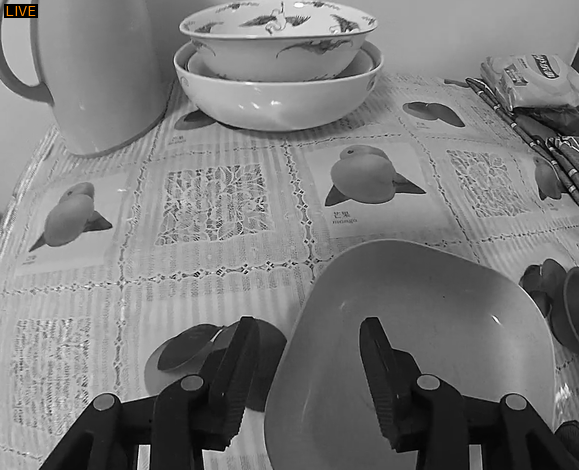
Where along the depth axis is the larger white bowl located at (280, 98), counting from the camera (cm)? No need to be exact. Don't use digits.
twenty centimetres
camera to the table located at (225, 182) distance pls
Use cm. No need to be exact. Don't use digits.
twenty-three centimetres
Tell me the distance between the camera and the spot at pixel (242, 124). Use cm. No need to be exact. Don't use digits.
twenty-three centimetres
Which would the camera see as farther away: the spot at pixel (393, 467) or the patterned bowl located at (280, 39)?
the patterned bowl located at (280, 39)
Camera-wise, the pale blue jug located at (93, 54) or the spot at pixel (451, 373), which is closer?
the spot at pixel (451, 373)
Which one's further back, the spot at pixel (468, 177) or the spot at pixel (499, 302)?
the spot at pixel (468, 177)
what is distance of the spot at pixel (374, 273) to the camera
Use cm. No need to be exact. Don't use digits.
sixteen centimetres
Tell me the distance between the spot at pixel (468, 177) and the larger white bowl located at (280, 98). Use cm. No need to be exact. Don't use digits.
eighteen centimetres
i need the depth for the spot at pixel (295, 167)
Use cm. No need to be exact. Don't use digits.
twenty-three centimetres
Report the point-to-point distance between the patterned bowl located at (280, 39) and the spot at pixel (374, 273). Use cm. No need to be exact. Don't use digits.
sixteen centimetres
